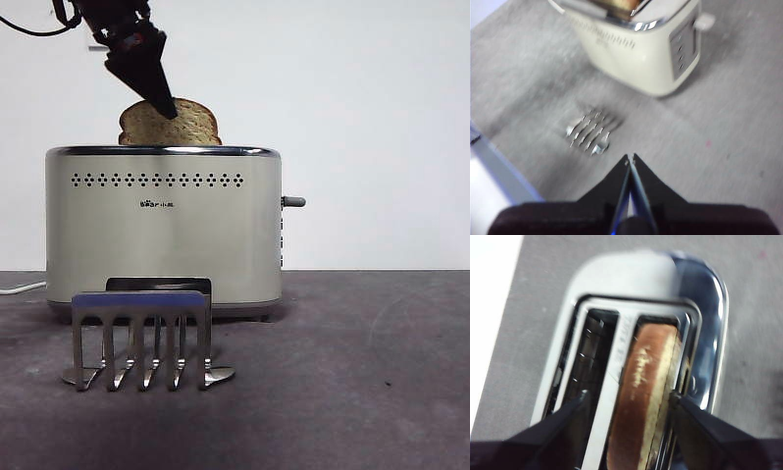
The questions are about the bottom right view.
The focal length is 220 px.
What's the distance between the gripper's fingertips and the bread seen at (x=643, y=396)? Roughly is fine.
1 cm.
